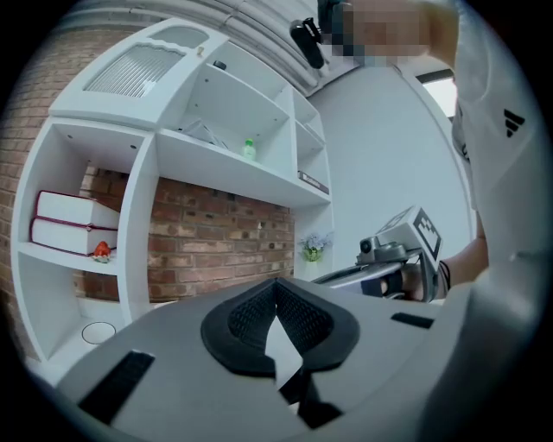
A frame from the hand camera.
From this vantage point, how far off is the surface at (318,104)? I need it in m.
1.078

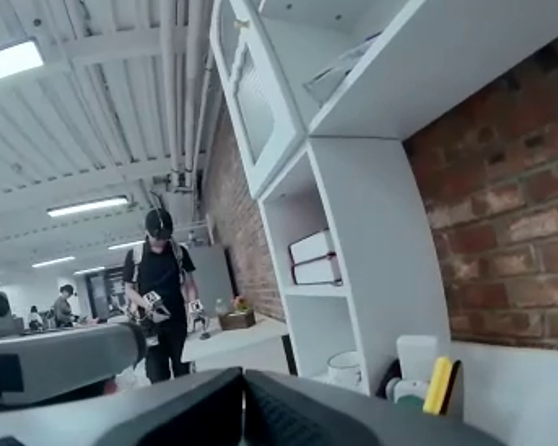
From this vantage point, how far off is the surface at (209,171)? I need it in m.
2.979

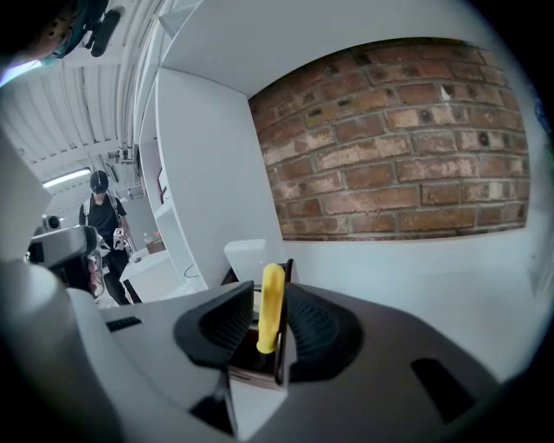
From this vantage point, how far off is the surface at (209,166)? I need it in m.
0.195

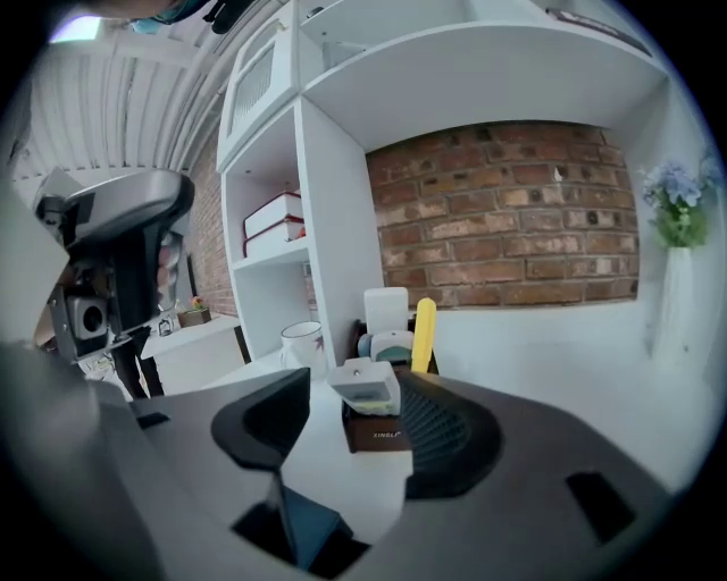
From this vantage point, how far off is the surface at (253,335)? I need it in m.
0.391

